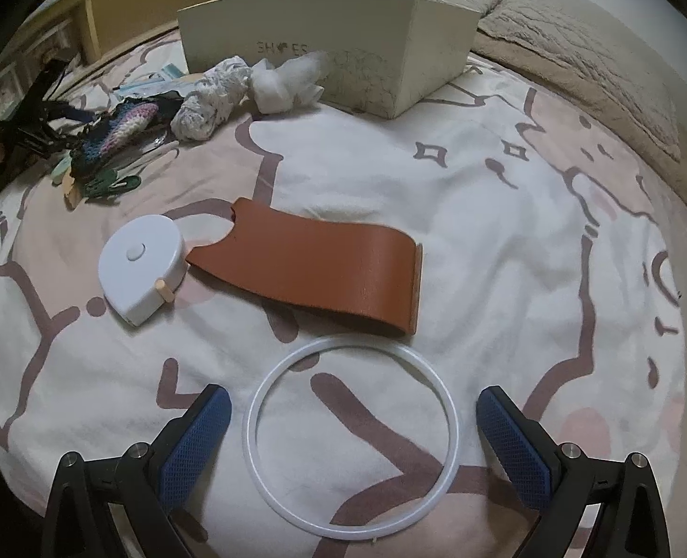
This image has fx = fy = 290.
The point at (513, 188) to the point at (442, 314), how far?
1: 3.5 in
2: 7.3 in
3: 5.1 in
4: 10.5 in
3
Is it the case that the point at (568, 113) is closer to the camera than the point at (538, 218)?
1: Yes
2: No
2
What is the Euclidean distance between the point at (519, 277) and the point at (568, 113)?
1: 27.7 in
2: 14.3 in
2
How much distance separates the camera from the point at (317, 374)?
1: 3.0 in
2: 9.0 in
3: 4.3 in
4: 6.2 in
3
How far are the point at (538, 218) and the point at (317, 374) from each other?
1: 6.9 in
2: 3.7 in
1
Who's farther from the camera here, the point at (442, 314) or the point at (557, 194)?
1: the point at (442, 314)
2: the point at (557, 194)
2
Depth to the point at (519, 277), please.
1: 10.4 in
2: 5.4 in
2
